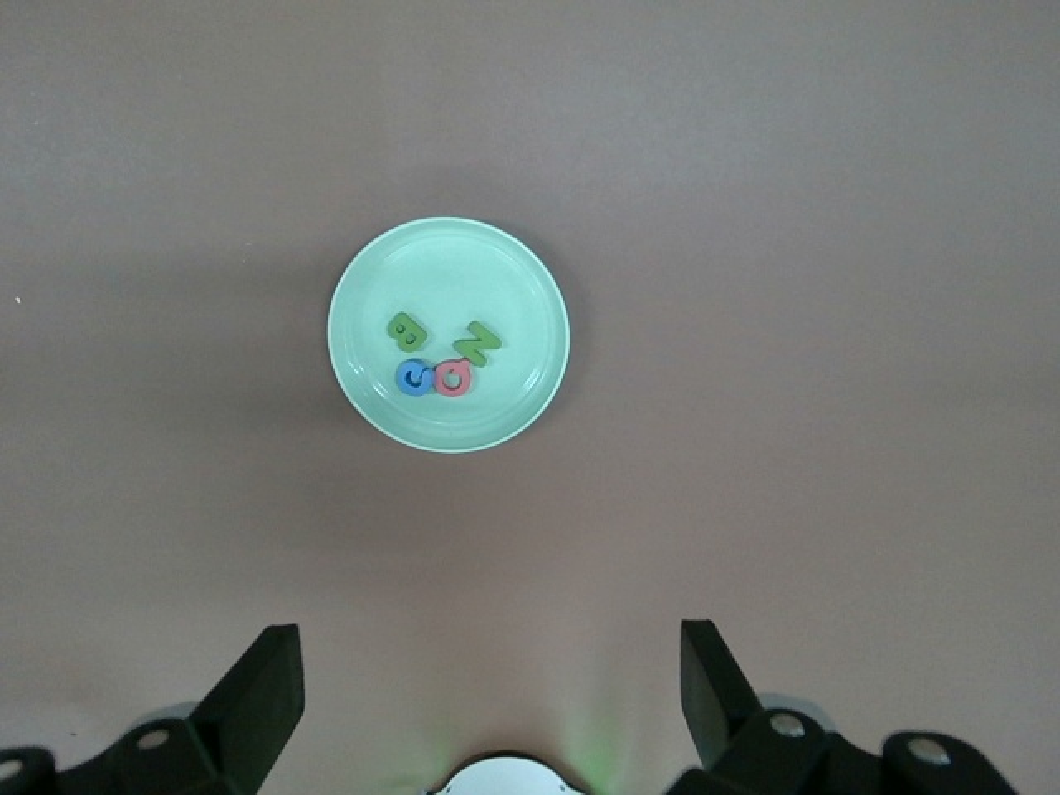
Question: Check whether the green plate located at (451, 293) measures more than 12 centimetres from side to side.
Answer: yes

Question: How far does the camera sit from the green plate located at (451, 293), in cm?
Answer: 53.4

